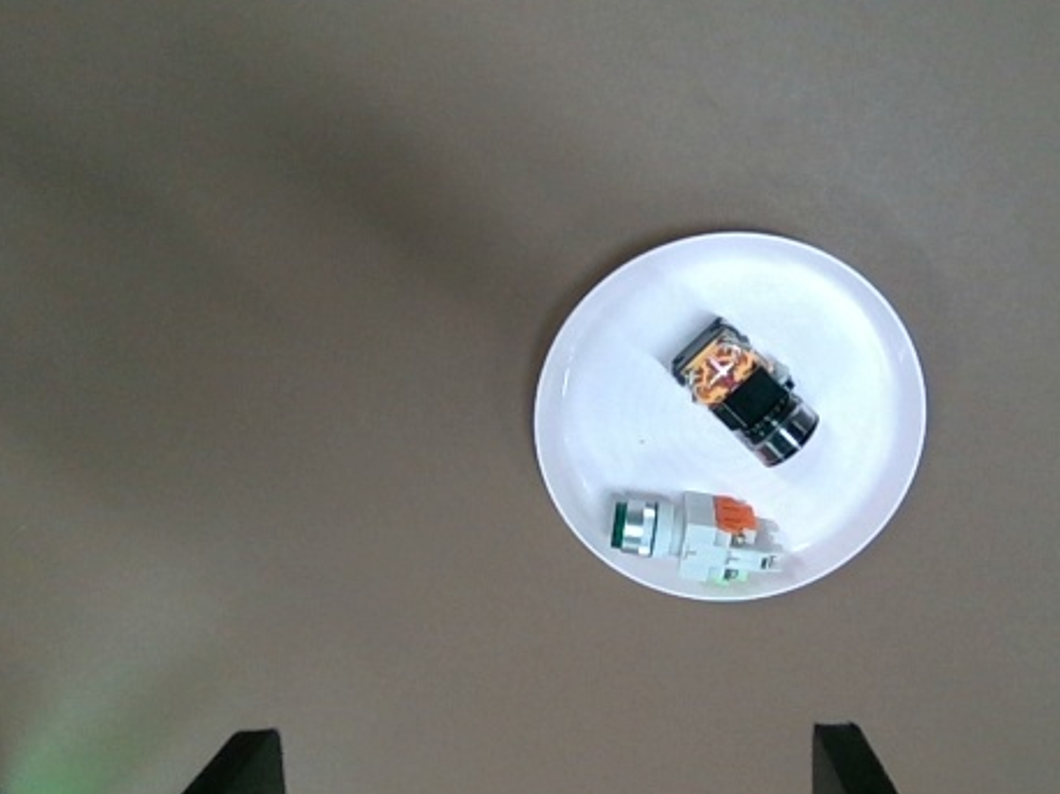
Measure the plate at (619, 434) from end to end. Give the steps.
Real size ≈ 18.5 cm
Endpoints: (535, 416), (924, 416)
Apparent size = 924 − 535 = 389 px
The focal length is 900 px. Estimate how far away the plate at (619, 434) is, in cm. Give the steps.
Depth = focal length × real size / apparent size = 900 × 18.5 / 389 = 42.8 cm
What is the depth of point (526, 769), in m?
0.51
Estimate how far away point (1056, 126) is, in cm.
39.1
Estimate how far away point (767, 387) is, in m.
0.40
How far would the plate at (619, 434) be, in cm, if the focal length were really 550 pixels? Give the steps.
Depth = focal length × real size / apparent size = 550 × 18.5 / 389 = 26.2 cm
